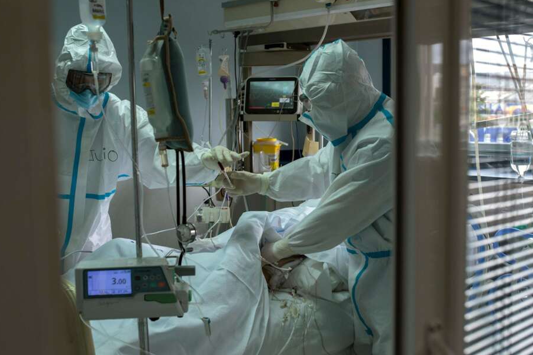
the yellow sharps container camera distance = 3.7 metres
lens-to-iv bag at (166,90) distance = 1.8 metres
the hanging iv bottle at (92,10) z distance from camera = 1.8 metres
